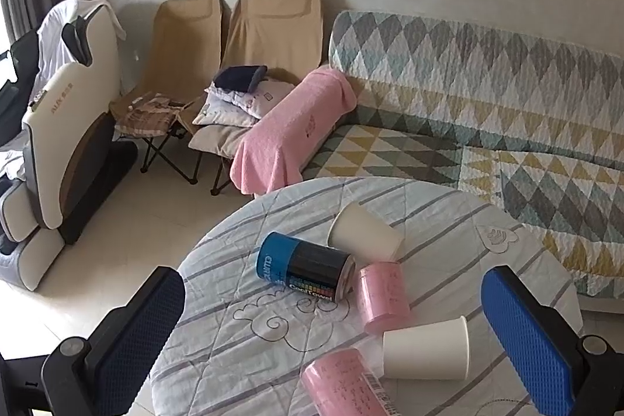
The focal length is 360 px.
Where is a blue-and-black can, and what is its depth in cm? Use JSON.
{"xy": [306, 264], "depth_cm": 41.2}
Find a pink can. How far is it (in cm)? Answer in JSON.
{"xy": [384, 295], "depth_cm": 37.0}
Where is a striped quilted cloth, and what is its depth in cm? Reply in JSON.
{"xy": [455, 213], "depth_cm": 54.5}
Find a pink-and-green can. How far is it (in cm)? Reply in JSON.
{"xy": [361, 411], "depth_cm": 25.8}
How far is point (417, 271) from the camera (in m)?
0.460
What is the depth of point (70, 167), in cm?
136.0
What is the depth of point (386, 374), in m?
0.320
